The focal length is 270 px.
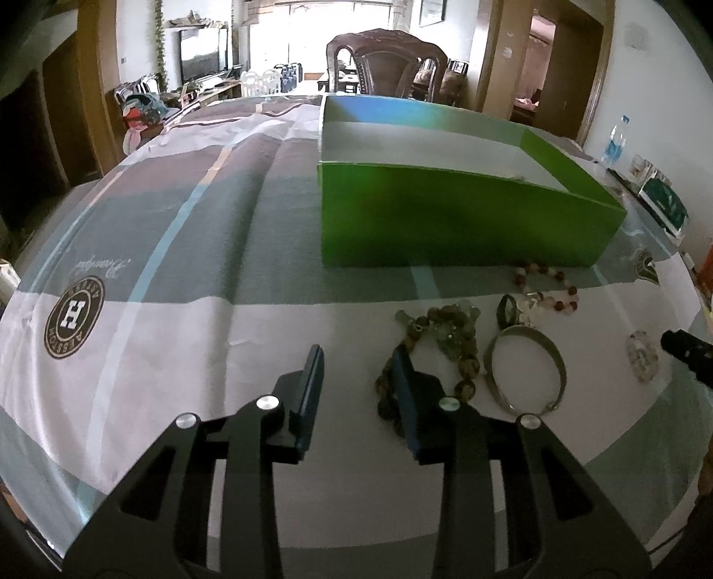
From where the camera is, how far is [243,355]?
0.440 feet

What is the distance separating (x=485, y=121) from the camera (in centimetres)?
28.6

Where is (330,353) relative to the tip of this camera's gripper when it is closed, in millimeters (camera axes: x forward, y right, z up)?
(10, -14, -2)

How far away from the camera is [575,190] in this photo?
22.2 centimetres

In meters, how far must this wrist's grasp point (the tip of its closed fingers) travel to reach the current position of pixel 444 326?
0.052

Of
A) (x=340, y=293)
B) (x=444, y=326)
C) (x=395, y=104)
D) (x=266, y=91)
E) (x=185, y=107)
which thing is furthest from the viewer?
(x=266, y=91)

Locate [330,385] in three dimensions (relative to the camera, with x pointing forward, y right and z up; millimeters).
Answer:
(128, -13, -51)

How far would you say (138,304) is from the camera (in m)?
0.146

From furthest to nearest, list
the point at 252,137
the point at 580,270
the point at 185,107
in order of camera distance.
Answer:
the point at 185,107
the point at 252,137
the point at 580,270

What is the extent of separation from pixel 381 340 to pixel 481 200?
0.328 feet

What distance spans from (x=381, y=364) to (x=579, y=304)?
17.9 centimetres

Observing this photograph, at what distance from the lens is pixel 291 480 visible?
0.312ft

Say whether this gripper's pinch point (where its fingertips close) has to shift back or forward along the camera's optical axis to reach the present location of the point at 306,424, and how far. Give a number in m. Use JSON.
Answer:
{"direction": "back", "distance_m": 0.055}

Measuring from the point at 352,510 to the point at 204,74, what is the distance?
507.8 centimetres

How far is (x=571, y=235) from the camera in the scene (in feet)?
0.562

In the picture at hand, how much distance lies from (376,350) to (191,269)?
13.8cm

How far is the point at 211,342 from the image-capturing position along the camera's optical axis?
13.4 centimetres

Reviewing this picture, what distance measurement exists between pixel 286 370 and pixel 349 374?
0.104ft

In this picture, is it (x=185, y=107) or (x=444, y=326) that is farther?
(x=185, y=107)

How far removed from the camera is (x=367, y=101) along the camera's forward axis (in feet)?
0.872

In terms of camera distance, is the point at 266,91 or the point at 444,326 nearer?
the point at 444,326

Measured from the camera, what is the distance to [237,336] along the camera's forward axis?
0.464 ft

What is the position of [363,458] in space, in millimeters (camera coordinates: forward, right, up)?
(105, 3, -79)

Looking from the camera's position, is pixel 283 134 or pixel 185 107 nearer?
pixel 283 134

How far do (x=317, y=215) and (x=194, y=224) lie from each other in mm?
109

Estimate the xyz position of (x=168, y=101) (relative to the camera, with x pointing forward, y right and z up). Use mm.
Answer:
(2046, -2152, 2069)

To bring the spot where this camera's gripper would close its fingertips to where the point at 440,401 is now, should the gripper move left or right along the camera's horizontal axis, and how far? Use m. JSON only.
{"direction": "right", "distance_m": 0.026}
